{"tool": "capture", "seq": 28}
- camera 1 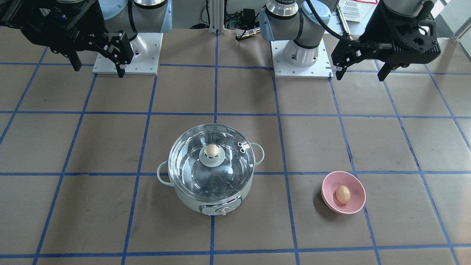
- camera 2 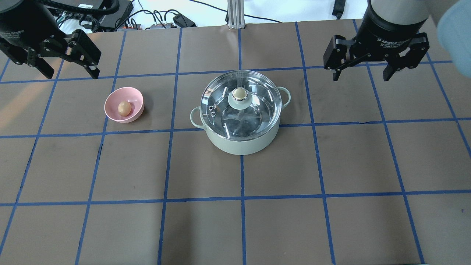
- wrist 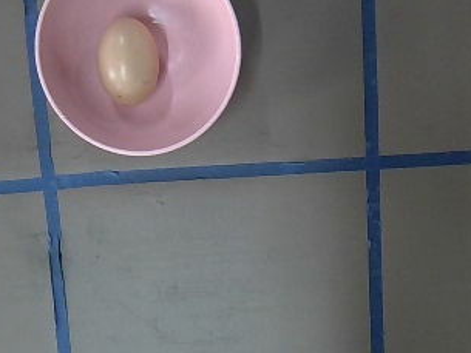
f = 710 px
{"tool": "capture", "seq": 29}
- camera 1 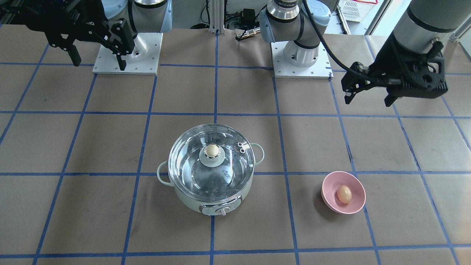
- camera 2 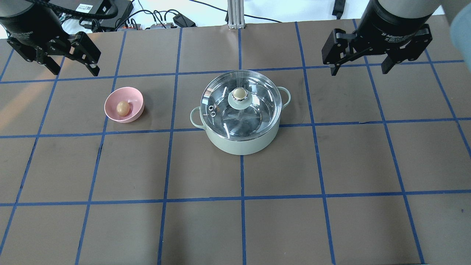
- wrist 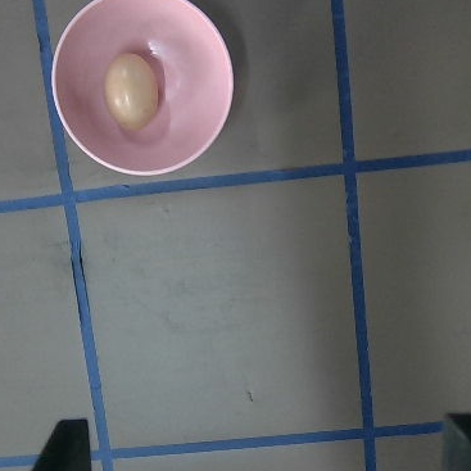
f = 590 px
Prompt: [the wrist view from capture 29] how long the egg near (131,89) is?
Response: about 6.0cm

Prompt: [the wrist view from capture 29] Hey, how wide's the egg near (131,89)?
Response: about 4.2cm

